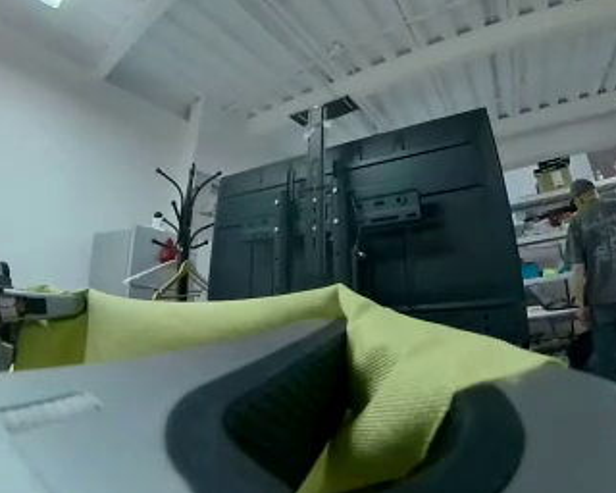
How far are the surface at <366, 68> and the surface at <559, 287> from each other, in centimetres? 305.4 centimetres
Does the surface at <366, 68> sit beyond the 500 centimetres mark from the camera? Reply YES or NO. NO
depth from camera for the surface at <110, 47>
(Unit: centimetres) It's 175.8 centimetres away.
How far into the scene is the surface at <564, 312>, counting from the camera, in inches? 74.6 inches, roughly.
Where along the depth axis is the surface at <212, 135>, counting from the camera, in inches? I'd estimate 106.2 inches.
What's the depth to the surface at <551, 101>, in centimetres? It's roughly 226.7 centimetres from the lens.
